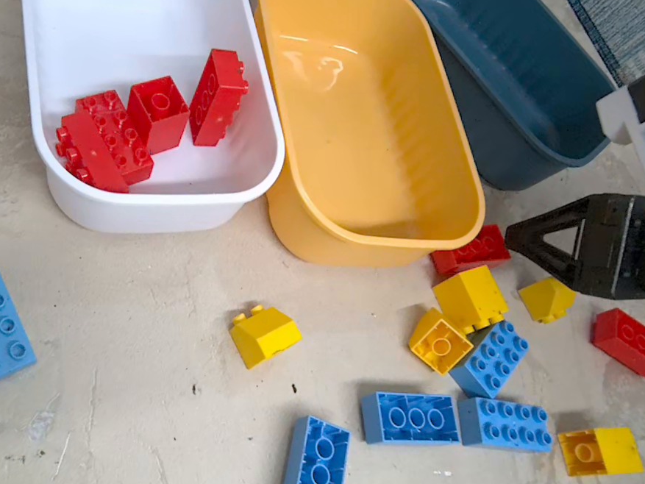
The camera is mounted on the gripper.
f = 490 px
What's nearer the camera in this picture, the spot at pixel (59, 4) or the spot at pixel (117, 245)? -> the spot at pixel (117, 245)
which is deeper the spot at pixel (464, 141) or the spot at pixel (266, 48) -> the spot at pixel (464, 141)
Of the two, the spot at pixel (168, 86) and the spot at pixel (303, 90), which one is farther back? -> the spot at pixel (303, 90)
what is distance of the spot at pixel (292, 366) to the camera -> 35.3 cm
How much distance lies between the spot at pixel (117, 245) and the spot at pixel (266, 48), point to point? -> 17.5 cm
